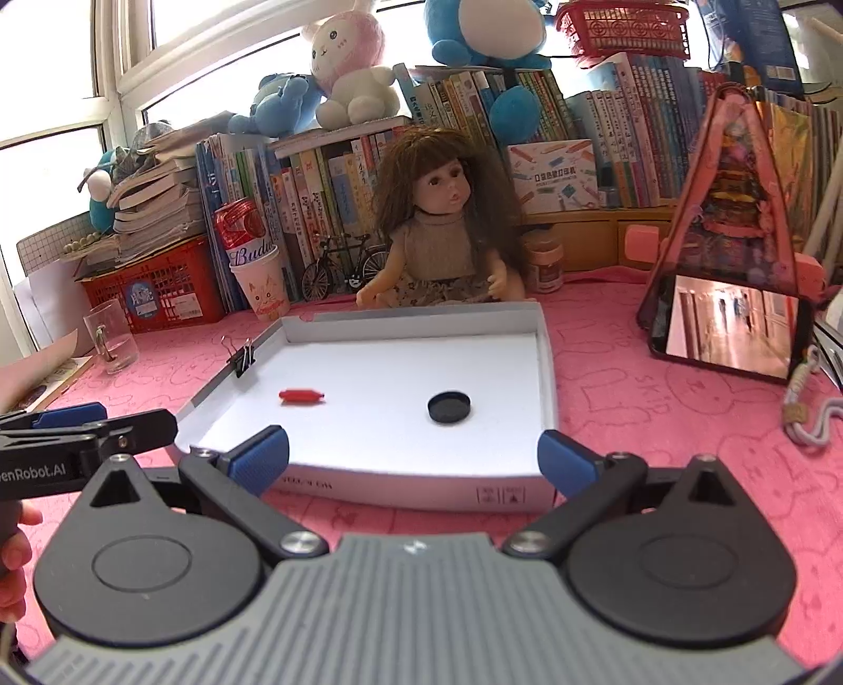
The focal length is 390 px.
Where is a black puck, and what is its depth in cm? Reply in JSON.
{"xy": [446, 408], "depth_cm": 30.3}
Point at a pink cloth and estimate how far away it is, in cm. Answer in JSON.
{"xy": [621, 398], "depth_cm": 28.0}
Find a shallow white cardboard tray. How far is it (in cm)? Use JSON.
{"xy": [370, 446], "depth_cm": 28.4}
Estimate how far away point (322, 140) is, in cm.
51.8
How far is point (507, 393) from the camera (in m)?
0.314
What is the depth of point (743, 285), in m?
0.257
